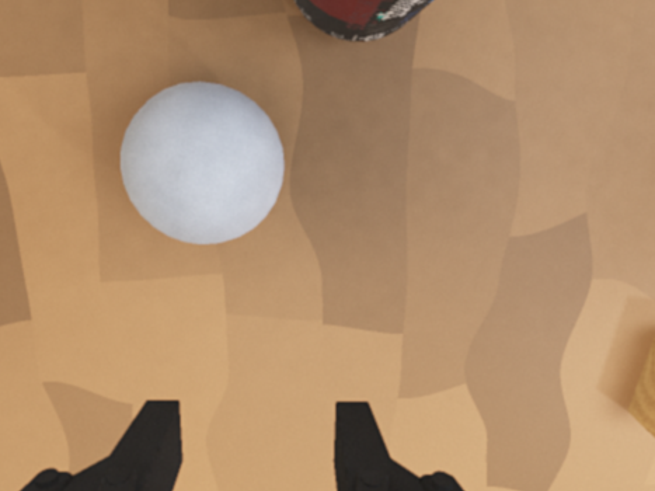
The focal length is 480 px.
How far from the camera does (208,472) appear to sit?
28.5cm

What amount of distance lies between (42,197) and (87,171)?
28 mm

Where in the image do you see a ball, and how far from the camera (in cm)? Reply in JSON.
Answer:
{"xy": [202, 163], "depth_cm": 16.8}

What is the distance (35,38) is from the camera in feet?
0.702

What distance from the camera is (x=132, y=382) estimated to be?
10.48 inches

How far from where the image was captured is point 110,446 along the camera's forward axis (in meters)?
0.278

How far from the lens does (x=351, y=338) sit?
262 millimetres

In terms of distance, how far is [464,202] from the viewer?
242 millimetres

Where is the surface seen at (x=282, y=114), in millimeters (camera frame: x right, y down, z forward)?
(-22, -62, 227)

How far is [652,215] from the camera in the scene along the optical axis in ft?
0.811

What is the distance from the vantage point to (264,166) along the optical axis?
0.182 m

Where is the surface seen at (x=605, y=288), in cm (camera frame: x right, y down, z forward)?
(14.3, 2.2, 25.8)
